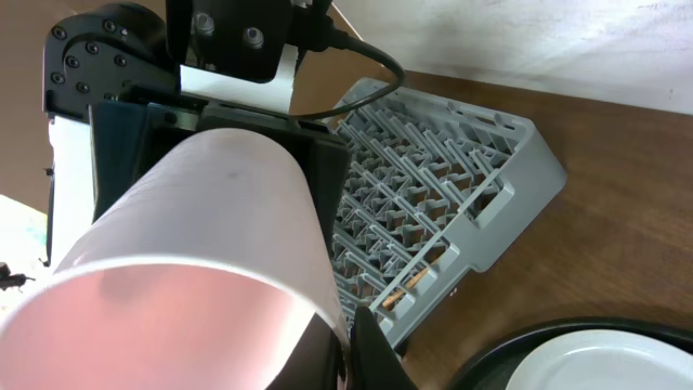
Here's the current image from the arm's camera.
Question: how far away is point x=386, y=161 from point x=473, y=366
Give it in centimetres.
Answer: That's roughly 34.6 centimetres.

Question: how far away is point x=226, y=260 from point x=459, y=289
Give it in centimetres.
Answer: That's roughly 44.8 centimetres.

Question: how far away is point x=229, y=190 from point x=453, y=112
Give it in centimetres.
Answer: That's roughly 50.8 centimetres.

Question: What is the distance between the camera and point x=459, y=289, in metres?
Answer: Approximately 0.461 metres.

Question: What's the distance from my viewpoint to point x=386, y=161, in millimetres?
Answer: 615 millimetres or so.

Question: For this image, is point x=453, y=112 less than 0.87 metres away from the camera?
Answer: Yes

